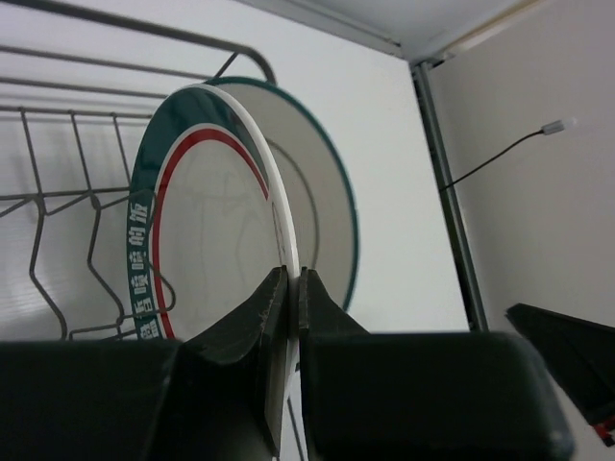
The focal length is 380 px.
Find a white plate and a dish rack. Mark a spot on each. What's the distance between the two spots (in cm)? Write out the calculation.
White plate: pixel (308, 160), depth: about 20.1 cm
Dish rack: pixel (111, 330), depth: about 28.7 cm
Difference across the image: about 19.0 cm
Depth difference = 28.7 - 20.1 = 8.6 cm
Total distance = sqrt(difference across the image^2 + depth difference^2) = sqrt(19.0^2 + 8.6^2) = 20.9 cm
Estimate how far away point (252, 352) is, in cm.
6.6
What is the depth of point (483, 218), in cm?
85.2
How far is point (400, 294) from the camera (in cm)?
55.5
